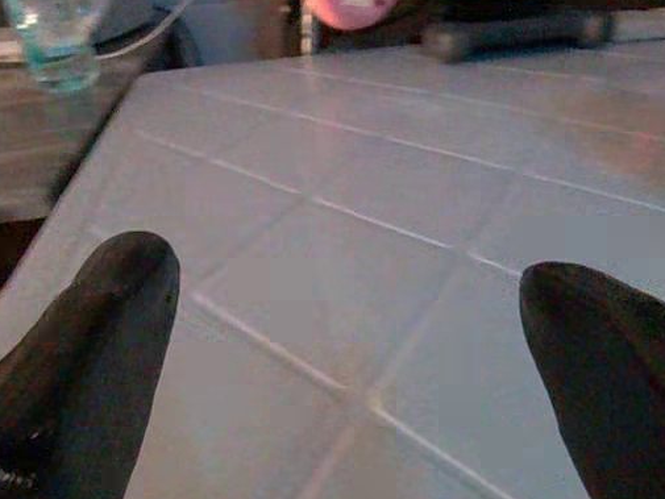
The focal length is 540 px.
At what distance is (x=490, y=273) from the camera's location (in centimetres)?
25.4

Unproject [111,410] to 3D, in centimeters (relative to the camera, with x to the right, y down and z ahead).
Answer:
(-3.0, 2.1, 7.1)

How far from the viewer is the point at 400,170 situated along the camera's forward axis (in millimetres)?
353

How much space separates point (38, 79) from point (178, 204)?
0.334 meters

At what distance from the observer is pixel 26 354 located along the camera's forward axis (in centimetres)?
6.5

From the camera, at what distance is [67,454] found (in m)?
0.060

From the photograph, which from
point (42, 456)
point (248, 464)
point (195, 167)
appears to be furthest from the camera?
point (195, 167)

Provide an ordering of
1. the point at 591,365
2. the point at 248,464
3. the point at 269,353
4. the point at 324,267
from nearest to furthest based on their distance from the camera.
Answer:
the point at 591,365 < the point at 248,464 < the point at 269,353 < the point at 324,267

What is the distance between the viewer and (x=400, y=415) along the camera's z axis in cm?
18.7

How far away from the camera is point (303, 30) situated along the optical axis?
62.8cm

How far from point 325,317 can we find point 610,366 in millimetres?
163

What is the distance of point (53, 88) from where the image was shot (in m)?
0.546

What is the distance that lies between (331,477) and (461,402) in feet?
0.178

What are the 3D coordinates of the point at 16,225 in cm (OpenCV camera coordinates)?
(-22.0, -1.7, 36.3)

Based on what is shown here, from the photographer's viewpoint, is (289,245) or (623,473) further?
(289,245)

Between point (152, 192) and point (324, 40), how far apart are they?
0.379m

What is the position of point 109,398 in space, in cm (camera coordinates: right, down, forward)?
(-2.9, 2.0, 7.0)

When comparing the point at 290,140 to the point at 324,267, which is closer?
the point at 324,267

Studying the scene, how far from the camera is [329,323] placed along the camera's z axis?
229 millimetres

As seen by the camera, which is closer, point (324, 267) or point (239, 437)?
point (239, 437)

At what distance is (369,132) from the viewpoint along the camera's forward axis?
1.353 feet

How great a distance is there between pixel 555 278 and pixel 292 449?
116 mm

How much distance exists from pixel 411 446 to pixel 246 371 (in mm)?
69
